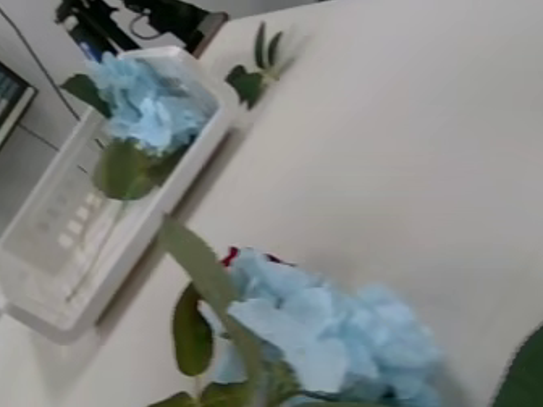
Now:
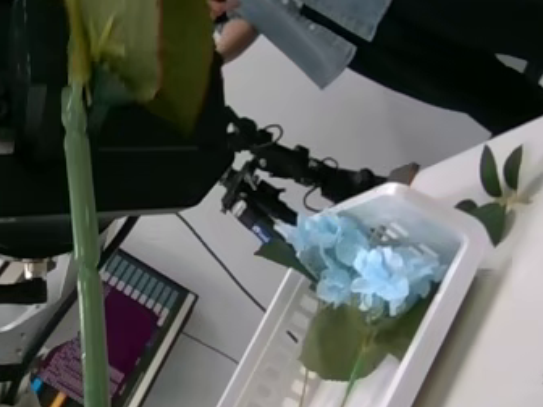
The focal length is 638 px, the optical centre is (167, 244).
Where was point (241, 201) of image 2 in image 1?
[73, 16]
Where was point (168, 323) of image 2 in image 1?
[5, 114]
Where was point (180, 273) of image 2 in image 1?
[21, 69]
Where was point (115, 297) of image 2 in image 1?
out of view
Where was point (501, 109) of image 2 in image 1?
out of view
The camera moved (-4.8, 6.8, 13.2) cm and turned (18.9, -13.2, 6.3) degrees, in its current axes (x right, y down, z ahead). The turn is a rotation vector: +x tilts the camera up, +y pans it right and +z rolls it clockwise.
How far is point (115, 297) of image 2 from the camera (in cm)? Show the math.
In image 1: out of view, so can't triangulate
Estimated depth ~ 219.8 cm
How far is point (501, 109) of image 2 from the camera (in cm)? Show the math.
In image 1: out of view, so can't triangulate
Estimated depth ~ 150.3 cm
